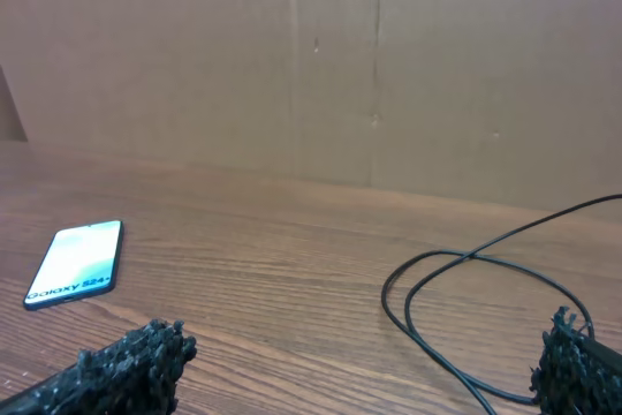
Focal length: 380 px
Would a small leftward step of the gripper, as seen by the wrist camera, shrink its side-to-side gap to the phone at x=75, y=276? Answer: yes
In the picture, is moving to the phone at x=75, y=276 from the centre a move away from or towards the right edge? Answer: away from
